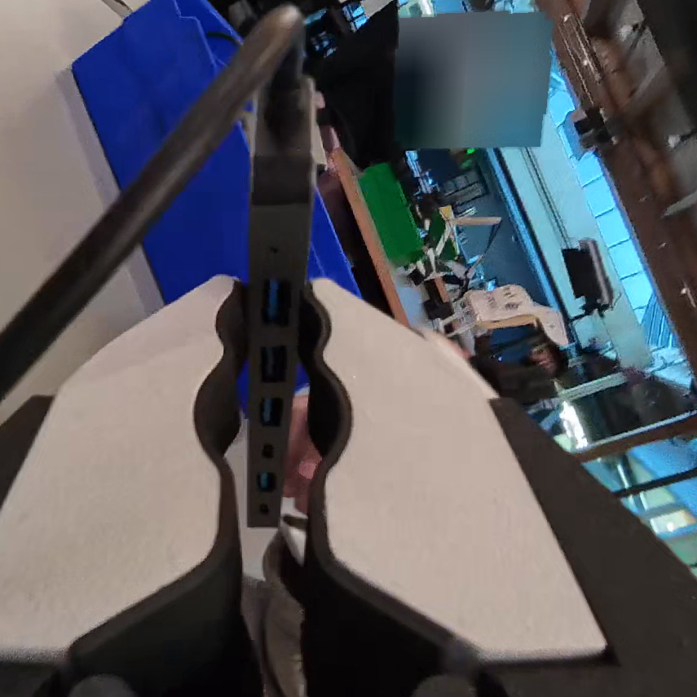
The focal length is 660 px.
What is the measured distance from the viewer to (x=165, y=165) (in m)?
0.075

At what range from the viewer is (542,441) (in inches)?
3.55

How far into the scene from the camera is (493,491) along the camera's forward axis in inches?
3.23

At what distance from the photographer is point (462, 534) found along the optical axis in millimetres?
76

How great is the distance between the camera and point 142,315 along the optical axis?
1.365 ft

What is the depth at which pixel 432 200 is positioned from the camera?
295.4 centimetres

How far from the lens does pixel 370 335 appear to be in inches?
4.27

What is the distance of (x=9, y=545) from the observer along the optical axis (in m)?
0.069

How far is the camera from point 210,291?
0.117 meters
